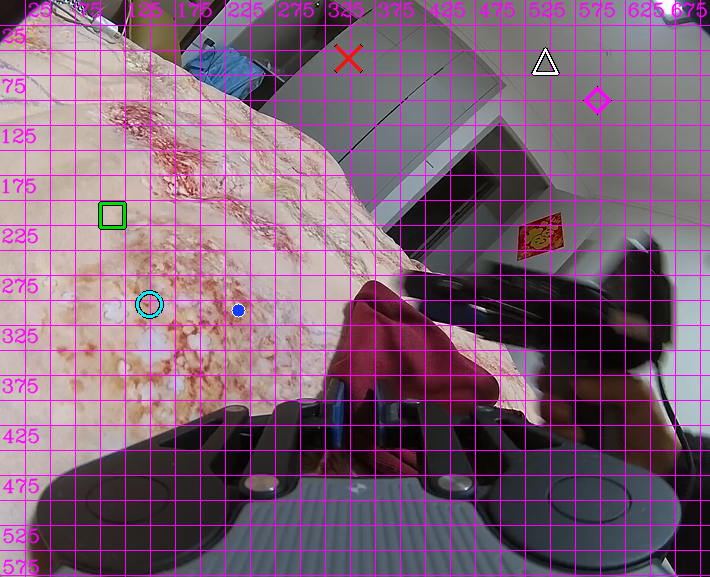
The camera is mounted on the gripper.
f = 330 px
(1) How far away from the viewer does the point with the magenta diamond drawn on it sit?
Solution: As far as I can tell, the point with the magenta diamond drawn on it is 1658 mm from the camera.
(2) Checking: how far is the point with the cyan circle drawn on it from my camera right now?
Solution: The distance between the camera and the point with the cyan circle drawn on it comes out to 94 mm.
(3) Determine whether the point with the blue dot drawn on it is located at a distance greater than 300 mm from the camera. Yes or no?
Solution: No
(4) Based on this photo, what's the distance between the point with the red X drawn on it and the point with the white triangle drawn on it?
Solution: The direct distance between the point with the red X drawn on it and the point with the white triangle drawn on it works out to 1610 mm.
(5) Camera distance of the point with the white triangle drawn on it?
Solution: The depth of the point with the white triangle drawn on it is 1772 mm.
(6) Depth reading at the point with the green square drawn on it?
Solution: The camera is separated from the point with the green square drawn on it by 106 mm.
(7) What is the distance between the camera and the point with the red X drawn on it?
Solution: The camera depth at the point with the red X drawn on it is 2110 mm.
